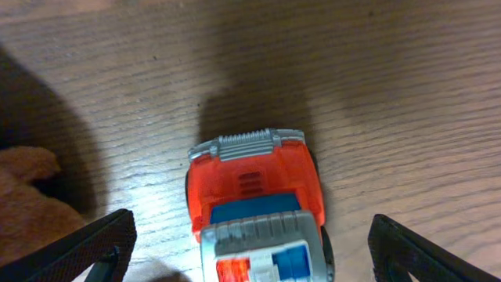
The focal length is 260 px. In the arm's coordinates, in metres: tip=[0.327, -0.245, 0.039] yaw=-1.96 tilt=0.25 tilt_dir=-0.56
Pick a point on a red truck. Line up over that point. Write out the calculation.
Red truck: at (254, 196)
Going straight down, the gripper lands at: (247, 233)
Error right in the image ≈ 0.004 m
Error up in the image ≈ 0.012 m
Image right, in the arm's axes = (cos(yaw), sin(yaw)) = (cos(-1.96), sin(-1.96)) = (-0.379, -0.925)
Image up, in the arm's axes = (-sin(yaw), cos(yaw)) = (0.925, -0.379)
Move = error right · image right + error up · image up = 0.004 · (-0.379, -0.925) + 0.012 · (0.925, -0.379) = (0.010, -0.008) m
Target = tip + move = (0.327, -0.245) + (0.010, -0.008) = (0.337, -0.253) m
Length of the move = √(0.010² + (-0.008)²) = 0.013 m
Lined up to begin with (within 0.02 m)? 0.013 < 0.02, so yes
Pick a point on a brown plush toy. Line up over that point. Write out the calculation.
Brown plush toy: at (31, 204)
Going straight down, the gripper lands at: (247, 233)
Error right in the image ≈ -0.100 m
Error up in the image ≈ 0.000 m
Image right, in the arm's axes = (cos(yaw), sin(yaw)) = (cos(-1.96), sin(-1.96)) = (-0.379, -0.925)
Image up, in the arm's axes = (-sin(yaw), cos(yaw)) = (0.925, -0.379)
Move = error right · image right + error up · image up = -0.100 · (-0.379, -0.925) + 0.000 · (0.925, -0.379) = (0.038, 0.093) m
Target = tip + move = (0.327, -0.245) + (0.038, 0.093) = (0.365, -0.152) m
Length of the move = √(0.038² + 0.093²) = 0.100 m
Lined up to begin with (within 0.02 m)? 0.100 ≥ 0.02, so no
